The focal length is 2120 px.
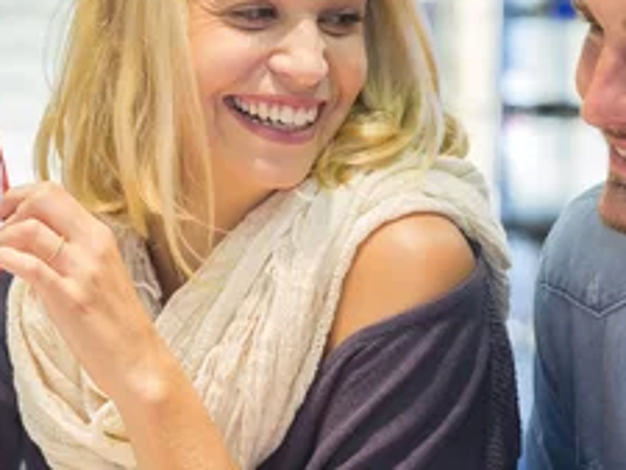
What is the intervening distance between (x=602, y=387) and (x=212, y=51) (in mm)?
591

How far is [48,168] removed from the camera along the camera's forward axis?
8.85 ft

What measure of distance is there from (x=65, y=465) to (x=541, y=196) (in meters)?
4.22

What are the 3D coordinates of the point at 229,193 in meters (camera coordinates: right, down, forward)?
(-0.10, -0.05, 2.54)

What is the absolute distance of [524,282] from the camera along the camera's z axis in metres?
6.51

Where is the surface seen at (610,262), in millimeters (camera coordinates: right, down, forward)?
(338, 32, 2439)

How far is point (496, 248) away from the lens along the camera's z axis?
8.08ft

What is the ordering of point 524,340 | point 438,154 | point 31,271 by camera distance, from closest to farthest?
point 31,271 < point 438,154 < point 524,340

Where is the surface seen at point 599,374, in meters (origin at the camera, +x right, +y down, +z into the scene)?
(0.32, 0.16, 2.40)

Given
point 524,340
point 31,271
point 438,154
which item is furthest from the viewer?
point 524,340

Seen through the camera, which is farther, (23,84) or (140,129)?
(23,84)

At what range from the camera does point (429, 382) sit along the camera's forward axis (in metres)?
2.31

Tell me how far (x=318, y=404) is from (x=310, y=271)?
15 centimetres

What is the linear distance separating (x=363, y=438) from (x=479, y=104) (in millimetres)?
4282

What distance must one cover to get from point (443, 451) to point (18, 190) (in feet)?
1.77

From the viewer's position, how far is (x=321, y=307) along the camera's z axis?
7.77 ft

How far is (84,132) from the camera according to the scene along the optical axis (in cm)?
263

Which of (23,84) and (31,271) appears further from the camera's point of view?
(23,84)

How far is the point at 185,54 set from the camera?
8.11ft

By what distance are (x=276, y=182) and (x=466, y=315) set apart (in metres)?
0.29

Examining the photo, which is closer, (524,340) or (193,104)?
(193,104)

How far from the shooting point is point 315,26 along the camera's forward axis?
249 cm

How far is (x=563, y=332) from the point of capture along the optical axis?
8.09ft
